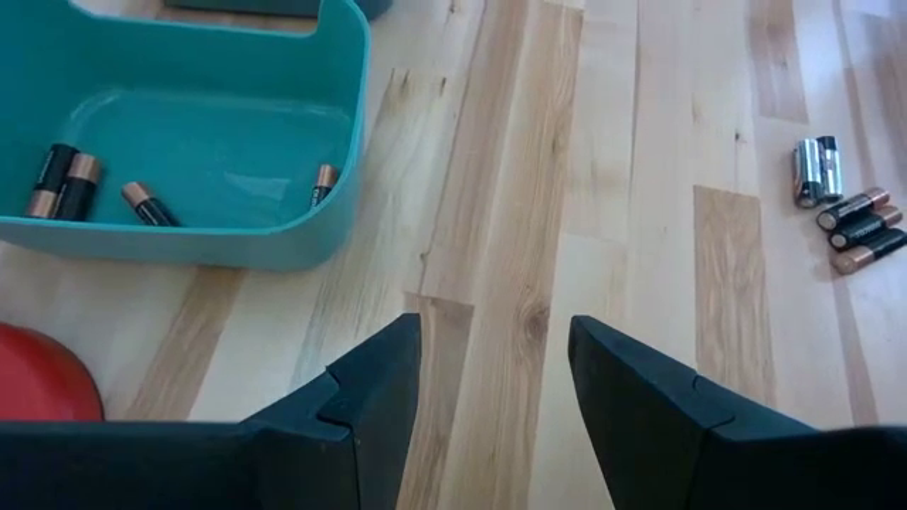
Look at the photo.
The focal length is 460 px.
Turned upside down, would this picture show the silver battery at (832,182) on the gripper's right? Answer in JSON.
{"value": "no"}
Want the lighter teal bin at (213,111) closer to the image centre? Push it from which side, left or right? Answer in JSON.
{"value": "left"}
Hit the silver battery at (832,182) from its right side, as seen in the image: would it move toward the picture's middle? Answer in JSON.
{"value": "yes"}
